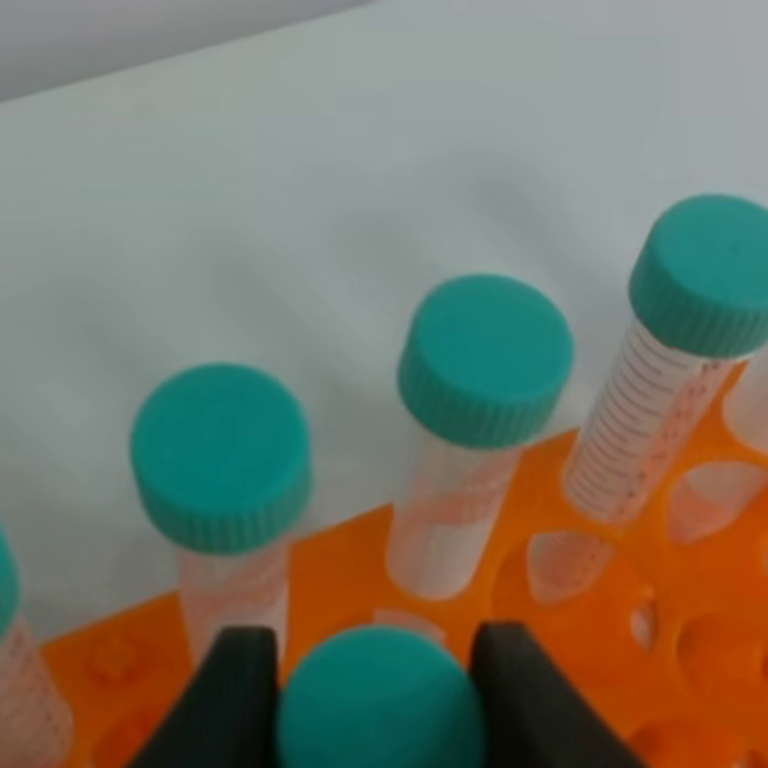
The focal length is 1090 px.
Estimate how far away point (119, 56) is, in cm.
32.7
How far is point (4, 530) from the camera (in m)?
0.240
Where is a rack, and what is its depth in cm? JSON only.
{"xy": [696, 631], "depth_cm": 18.9}
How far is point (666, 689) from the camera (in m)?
0.182
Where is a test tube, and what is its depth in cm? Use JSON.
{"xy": [381, 740], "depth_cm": 10.2}
